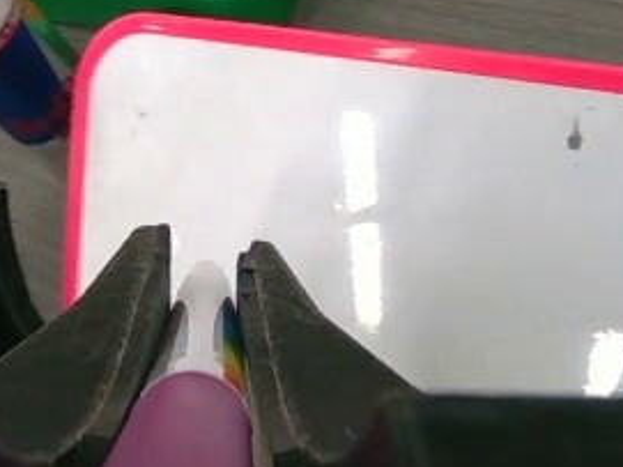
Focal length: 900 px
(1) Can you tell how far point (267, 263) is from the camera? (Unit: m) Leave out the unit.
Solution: 0.132
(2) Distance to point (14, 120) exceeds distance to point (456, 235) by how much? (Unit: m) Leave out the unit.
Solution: 0.185
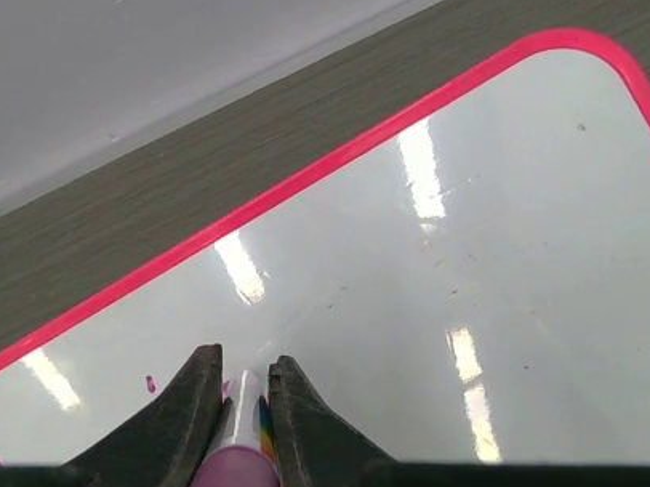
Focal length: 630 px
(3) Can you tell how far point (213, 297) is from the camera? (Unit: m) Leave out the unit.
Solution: 0.199
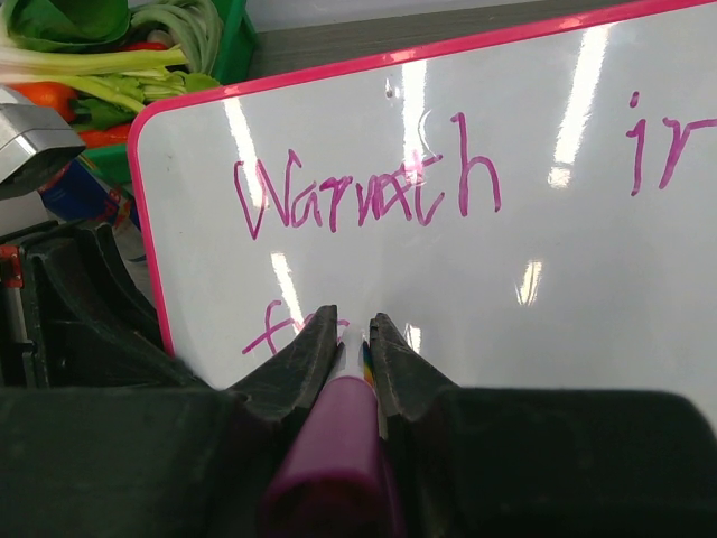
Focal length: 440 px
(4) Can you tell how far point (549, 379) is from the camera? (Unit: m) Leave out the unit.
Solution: 0.195
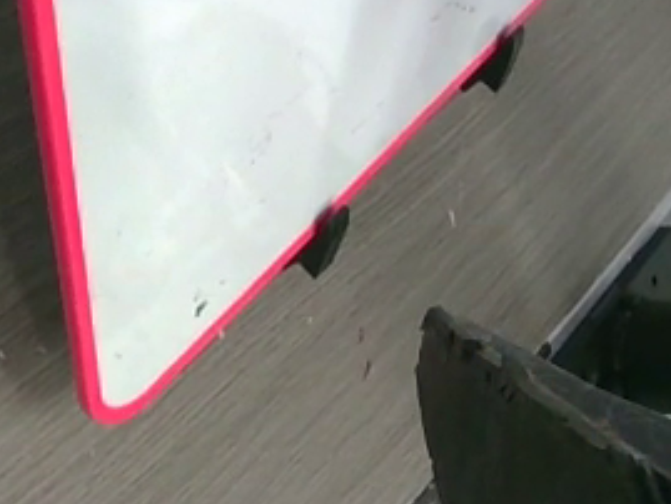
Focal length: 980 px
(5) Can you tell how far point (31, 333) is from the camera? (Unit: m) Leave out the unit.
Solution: 0.306
